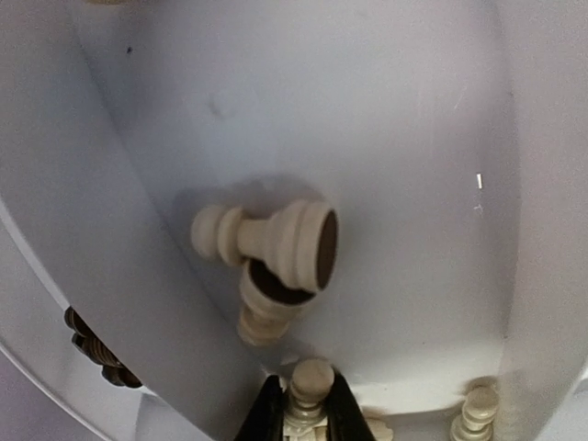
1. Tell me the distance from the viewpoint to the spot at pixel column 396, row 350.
7.8 cm
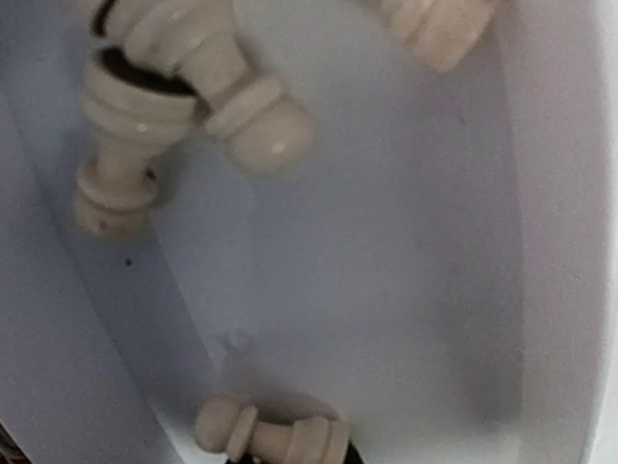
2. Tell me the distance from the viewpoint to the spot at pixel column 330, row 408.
8.6 cm
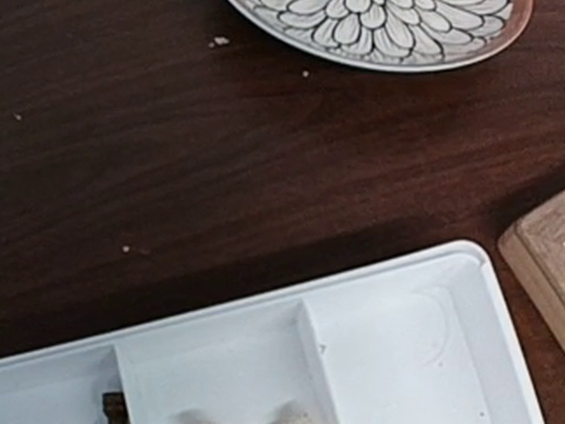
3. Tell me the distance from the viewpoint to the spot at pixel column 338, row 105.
32.7 cm
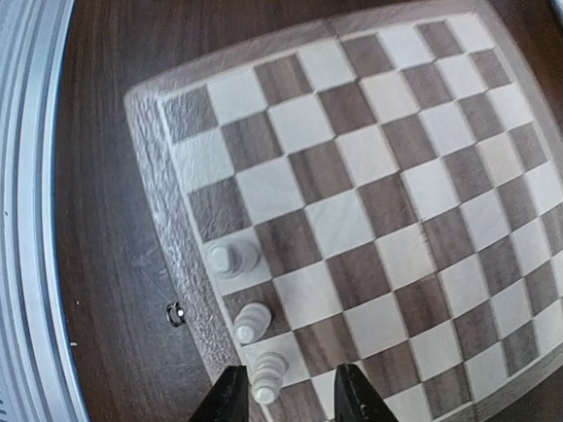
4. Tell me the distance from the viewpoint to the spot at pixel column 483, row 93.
18.3 cm
